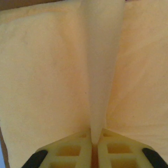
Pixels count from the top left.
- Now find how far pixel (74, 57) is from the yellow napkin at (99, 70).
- Roughly 19 millimetres.
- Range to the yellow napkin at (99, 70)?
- Roughly 89 millimetres.
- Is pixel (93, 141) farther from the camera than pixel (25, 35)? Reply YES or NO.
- NO.
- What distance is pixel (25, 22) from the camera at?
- Roughly 94 millimetres.
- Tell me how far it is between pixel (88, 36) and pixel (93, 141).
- Roughly 62 millimetres.
